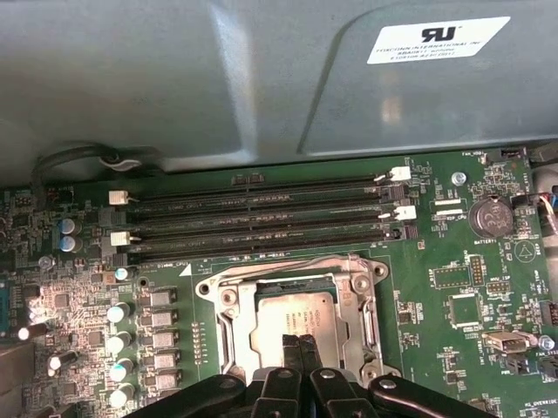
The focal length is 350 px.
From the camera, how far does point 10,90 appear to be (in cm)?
9.8

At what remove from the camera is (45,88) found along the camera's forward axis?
0.099 meters

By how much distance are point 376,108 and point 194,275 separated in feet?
0.398

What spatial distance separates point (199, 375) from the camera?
0.178 metres

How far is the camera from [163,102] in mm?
115

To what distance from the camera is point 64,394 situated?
0.174 meters

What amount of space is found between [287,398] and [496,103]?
0.131 m

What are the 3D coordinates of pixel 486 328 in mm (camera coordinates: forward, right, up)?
(186, 113, -63)

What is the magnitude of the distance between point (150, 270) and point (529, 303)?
20.8cm

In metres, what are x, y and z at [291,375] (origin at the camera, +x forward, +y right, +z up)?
(0.108, 0.004, -0.051)

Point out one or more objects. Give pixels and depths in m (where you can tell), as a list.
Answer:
- large window (296,277)
- green motherboard (452,261): 0.189 m

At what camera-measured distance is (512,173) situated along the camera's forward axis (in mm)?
196

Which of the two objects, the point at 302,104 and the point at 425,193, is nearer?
the point at 302,104

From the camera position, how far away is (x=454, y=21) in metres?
0.078

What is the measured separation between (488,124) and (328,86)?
0.330 ft

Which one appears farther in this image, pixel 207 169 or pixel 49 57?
pixel 207 169

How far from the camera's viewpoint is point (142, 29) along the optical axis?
78 mm

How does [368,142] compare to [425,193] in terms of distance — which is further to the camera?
[425,193]
